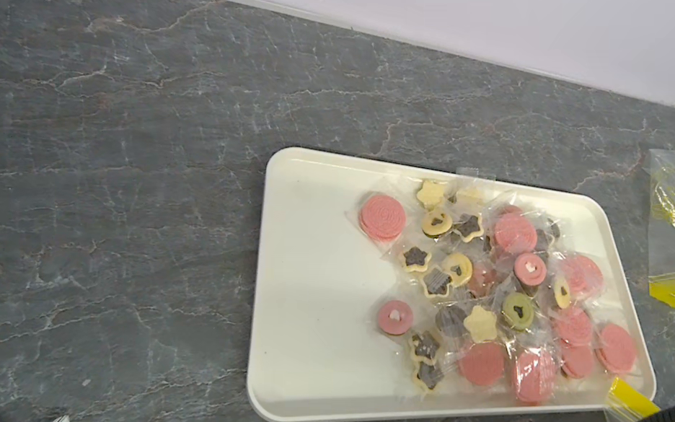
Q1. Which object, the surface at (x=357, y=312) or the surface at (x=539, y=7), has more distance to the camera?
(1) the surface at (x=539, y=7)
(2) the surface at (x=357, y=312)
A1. 1

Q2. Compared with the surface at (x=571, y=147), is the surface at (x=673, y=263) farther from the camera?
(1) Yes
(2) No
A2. 2

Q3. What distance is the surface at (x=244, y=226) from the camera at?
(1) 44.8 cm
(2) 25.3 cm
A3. 1

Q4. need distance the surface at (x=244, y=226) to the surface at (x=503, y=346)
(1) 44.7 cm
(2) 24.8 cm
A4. 2

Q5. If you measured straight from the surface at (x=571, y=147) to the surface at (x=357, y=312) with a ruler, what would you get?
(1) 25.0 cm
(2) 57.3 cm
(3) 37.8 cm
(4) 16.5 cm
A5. 3

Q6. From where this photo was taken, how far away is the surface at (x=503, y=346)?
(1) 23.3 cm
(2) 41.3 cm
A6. 2

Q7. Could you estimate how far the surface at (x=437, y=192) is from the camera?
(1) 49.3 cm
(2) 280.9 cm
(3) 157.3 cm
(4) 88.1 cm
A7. 1

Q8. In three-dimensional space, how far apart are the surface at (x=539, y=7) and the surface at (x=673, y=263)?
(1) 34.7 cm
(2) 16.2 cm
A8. 1

